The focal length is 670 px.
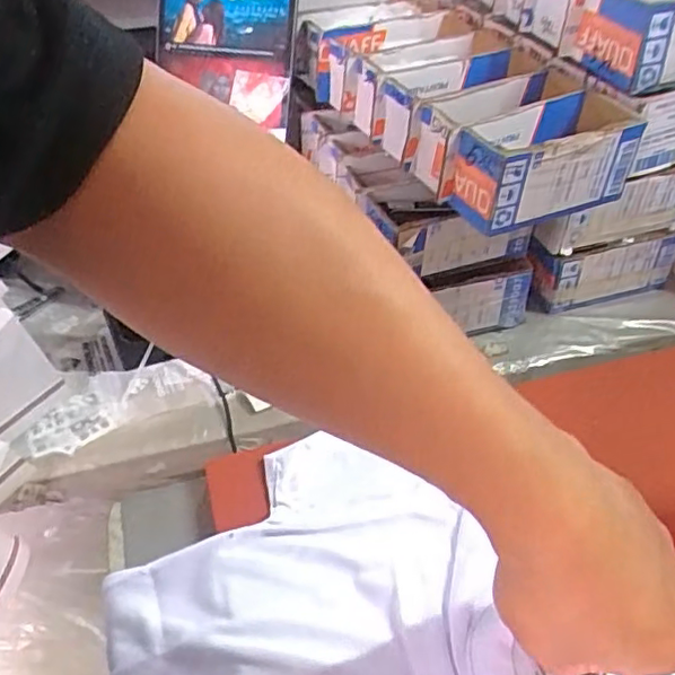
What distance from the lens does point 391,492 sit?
412 mm

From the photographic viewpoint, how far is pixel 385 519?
15.80 inches

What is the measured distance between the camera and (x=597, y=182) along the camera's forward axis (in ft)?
1.925

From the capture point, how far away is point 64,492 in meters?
0.600

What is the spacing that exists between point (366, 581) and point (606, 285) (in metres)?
0.501

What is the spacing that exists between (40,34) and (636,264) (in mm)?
683

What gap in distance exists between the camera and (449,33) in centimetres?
74.8

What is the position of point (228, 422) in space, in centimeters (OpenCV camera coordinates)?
(-10.3, 8.0, 63.5)

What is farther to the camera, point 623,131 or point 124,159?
point 623,131

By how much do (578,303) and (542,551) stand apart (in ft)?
1.844

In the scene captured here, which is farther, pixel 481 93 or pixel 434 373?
pixel 481 93

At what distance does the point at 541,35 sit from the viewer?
0.714 metres

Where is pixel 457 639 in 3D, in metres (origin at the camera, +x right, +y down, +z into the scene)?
(0.061, 0.154, 0.342)

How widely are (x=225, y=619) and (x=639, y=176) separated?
0.565 meters

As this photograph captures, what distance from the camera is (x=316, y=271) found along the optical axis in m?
0.213

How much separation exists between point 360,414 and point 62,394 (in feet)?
1.644

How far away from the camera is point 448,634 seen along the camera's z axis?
344 mm

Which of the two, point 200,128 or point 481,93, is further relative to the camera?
point 481,93

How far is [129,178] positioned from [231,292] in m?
0.046

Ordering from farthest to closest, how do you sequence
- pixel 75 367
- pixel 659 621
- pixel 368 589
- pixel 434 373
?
pixel 75 367, pixel 368 589, pixel 659 621, pixel 434 373

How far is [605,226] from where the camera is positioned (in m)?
0.691

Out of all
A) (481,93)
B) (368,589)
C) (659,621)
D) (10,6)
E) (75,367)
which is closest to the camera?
(10,6)

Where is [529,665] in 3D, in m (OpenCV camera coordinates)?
(0.095, 0.161, 0.331)
